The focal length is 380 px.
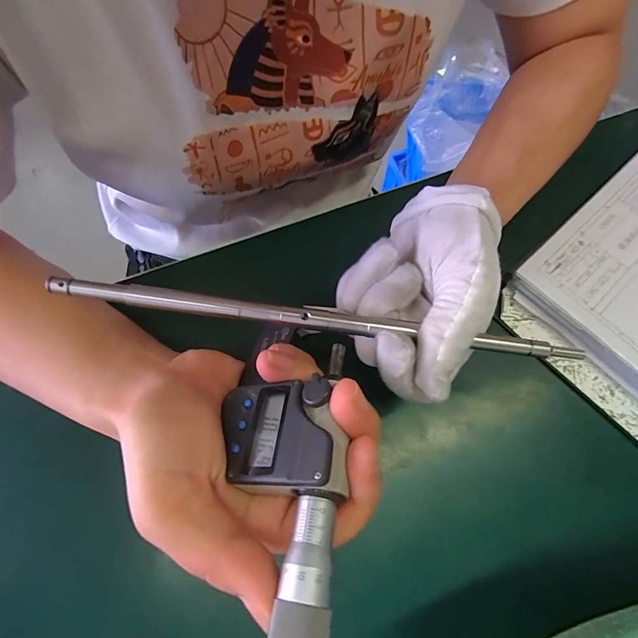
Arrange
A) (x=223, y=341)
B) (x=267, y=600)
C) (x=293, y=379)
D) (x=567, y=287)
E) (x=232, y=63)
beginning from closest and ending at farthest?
(x=267, y=600), (x=293, y=379), (x=232, y=63), (x=567, y=287), (x=223, y=341)

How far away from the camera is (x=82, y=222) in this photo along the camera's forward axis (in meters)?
0.390

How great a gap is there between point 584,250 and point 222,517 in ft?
0.850

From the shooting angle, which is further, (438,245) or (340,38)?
(340,38)

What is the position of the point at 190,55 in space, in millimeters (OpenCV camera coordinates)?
(-59, -120, 172)

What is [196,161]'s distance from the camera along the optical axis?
0.684 ft

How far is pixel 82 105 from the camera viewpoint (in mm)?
179

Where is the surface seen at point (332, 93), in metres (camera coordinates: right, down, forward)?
(0.008, -0.131, 0.219)

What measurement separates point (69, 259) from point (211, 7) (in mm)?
316

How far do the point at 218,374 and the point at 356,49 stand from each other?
18.9cm

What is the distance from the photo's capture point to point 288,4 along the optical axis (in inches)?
7.10

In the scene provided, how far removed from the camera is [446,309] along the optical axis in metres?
0.160

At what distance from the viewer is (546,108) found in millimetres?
238

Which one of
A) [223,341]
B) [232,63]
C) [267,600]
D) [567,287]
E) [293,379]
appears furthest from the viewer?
[223,341]

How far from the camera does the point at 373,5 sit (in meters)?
0.195

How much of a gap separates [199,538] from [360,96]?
0.775 ft

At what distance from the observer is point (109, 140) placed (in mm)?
199

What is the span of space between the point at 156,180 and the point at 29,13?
86mm

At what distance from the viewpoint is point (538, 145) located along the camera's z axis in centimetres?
22.7

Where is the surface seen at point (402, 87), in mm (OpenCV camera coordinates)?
(52, -144, 234)

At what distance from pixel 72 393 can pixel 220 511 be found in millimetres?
87

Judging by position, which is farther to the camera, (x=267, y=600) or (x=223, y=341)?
(x=223, y=341)
